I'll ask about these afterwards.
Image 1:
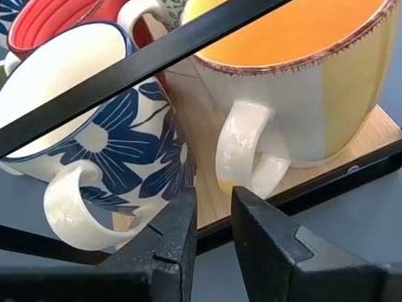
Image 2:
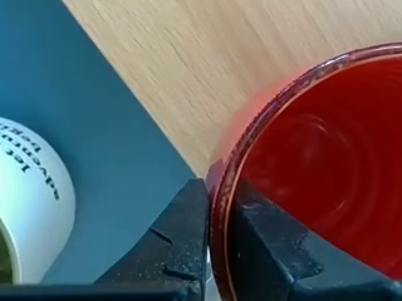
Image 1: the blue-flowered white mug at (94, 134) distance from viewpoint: 5.2 inches
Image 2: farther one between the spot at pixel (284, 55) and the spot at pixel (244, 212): The spot at pixel (284, 55)
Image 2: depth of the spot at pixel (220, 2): 7.1 inches
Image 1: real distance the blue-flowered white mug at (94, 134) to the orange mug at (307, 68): 3.7 inches
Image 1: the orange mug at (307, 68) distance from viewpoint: 5.1 inches
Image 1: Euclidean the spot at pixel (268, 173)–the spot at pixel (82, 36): 5.2 inches
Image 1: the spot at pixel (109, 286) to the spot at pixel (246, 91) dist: 4.8 inches
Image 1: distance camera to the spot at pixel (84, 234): 5.3 inches
